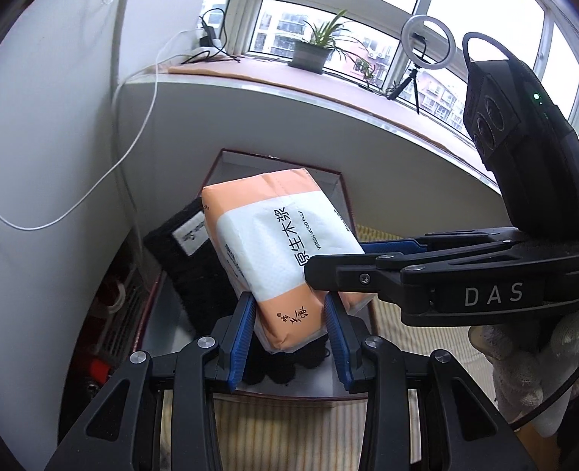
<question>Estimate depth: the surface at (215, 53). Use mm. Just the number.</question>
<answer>417</answer>
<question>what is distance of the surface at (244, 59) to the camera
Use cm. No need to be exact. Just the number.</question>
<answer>60</answer>
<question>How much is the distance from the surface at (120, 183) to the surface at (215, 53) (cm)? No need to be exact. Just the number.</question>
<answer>38</answer>
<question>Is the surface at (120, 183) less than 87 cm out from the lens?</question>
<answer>yes</answer>
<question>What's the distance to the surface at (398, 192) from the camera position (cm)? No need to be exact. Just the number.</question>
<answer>36</answer>
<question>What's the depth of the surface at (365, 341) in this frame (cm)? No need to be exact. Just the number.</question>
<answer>7</answer>
